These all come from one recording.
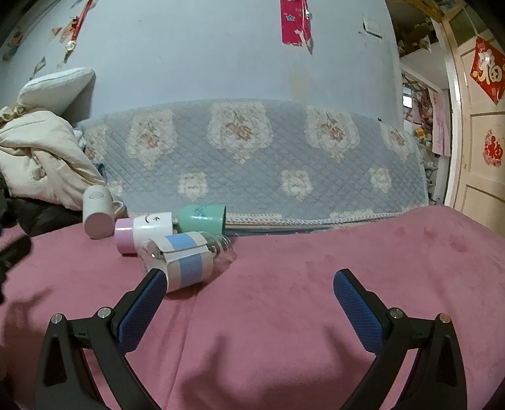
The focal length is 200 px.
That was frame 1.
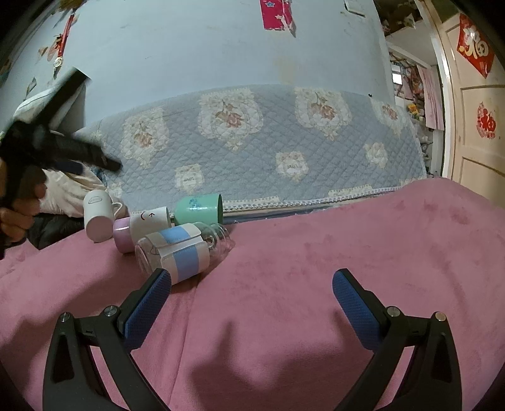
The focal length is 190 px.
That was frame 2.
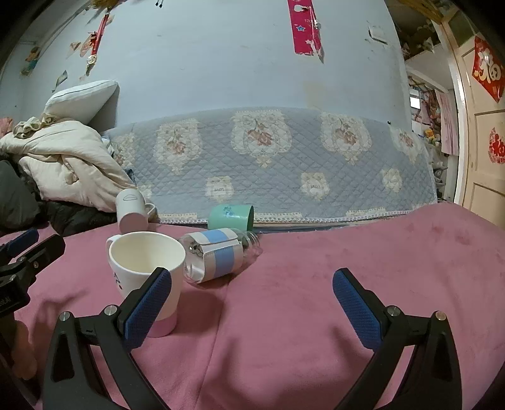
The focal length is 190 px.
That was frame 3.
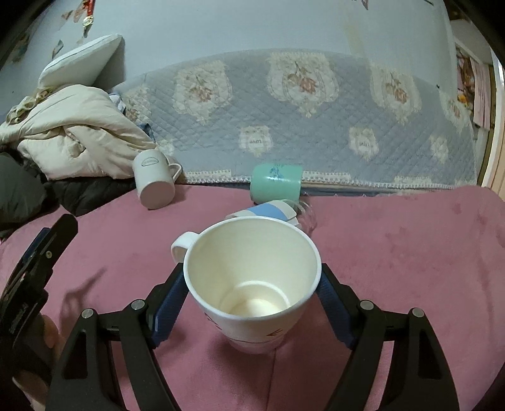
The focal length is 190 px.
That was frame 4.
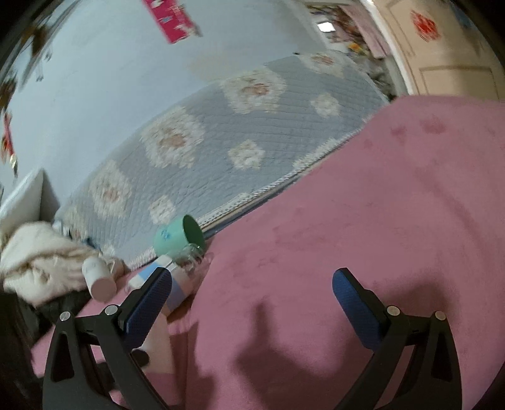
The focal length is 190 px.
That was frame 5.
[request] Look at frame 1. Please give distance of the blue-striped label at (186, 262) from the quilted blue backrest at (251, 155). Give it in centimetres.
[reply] Around 39.1 centimeters.
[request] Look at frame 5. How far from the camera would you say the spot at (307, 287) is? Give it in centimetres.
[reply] Approximately 16.3 centimeters.
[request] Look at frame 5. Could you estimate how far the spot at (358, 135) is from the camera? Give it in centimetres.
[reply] Around 42.8 centimeters.
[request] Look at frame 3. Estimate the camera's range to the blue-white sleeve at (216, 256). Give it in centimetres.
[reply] Maybe 27.4 centimeters.
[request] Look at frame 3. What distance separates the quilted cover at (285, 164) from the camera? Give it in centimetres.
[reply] That's 57.5 centimeters.
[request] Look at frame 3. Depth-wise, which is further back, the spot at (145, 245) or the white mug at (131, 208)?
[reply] The white mug at (131, 208) is the farther one.
